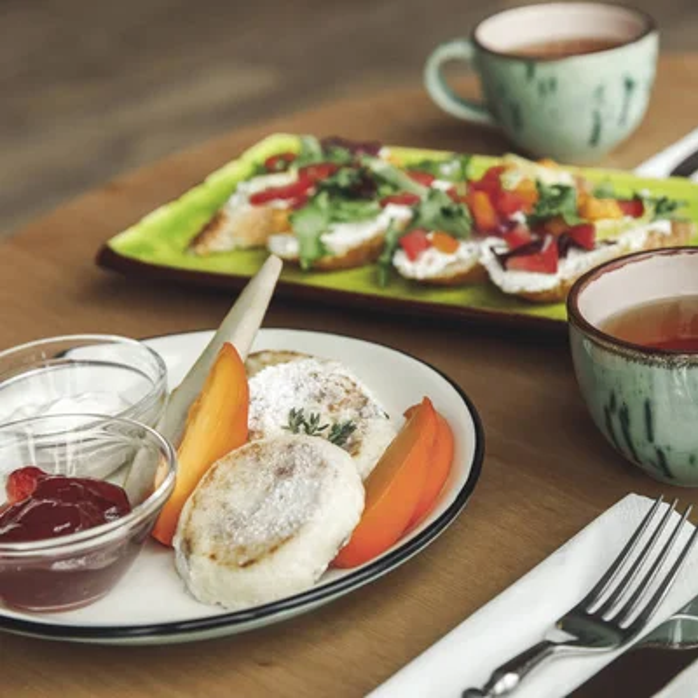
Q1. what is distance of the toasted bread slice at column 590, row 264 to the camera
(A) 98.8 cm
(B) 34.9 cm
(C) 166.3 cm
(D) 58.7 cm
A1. A

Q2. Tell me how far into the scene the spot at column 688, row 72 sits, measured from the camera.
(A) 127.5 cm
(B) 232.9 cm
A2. A

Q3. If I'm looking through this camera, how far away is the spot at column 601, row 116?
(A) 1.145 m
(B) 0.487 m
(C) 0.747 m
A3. A

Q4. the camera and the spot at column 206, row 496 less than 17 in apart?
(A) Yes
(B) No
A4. B

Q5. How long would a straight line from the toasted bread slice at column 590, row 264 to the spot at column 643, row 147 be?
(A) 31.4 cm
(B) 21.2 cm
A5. B

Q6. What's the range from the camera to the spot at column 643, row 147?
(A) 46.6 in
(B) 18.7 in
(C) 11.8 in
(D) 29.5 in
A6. A

